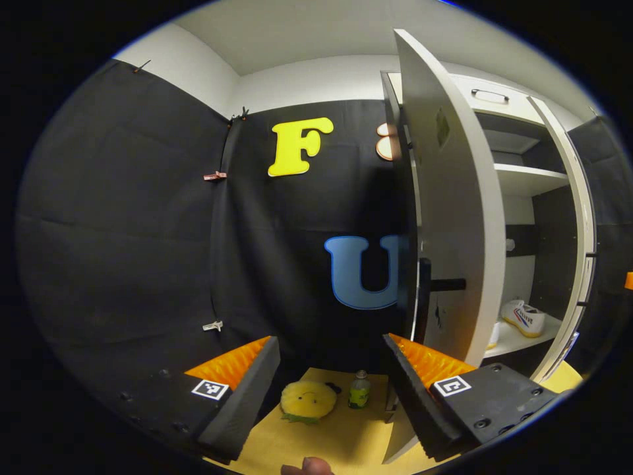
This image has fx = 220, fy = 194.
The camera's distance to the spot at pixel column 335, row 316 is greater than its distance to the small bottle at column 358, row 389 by 33 cm.
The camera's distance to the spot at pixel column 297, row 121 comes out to 87 cm.
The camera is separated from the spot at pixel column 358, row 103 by 81 cm.
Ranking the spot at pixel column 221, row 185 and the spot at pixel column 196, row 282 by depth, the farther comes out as the spot at pixel column 221, row 185.
